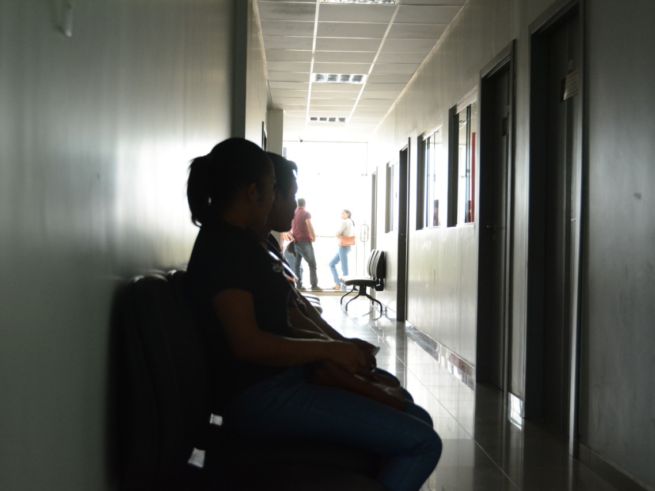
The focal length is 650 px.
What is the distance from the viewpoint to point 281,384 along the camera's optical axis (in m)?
1.80

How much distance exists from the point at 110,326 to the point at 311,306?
1.51 metres

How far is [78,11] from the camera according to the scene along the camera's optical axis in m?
1.21

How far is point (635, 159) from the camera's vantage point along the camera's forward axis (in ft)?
9.21

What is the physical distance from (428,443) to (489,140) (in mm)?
3856

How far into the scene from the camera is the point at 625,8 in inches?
114

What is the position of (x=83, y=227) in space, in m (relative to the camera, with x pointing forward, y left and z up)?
(1.29, 0.48, 0.04)

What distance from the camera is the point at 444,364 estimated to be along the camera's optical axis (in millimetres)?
6057

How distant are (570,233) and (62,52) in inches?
128

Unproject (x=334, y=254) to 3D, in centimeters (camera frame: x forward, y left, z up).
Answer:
(1569, -17, -22)

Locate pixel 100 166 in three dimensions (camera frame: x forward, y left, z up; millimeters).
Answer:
(1393, 484, 168)

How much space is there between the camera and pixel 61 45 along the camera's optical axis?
1.13 metres

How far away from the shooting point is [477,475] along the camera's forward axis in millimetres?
3048

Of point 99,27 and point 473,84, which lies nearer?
point 99,27

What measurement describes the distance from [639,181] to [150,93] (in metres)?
2.03

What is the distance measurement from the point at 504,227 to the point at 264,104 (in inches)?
190

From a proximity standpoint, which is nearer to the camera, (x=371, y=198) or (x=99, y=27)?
(x=99, y=27)

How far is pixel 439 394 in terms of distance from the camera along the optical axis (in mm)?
4795

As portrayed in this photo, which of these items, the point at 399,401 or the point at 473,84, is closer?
the point at 399,401

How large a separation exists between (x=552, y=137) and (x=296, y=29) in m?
3.80

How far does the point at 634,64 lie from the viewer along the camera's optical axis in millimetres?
2825

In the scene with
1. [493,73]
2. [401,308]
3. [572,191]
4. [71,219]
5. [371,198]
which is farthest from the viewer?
[371,198]

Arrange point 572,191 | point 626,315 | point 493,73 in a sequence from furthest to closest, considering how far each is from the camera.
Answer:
point 493,73 → point 572,191 → point 626,315
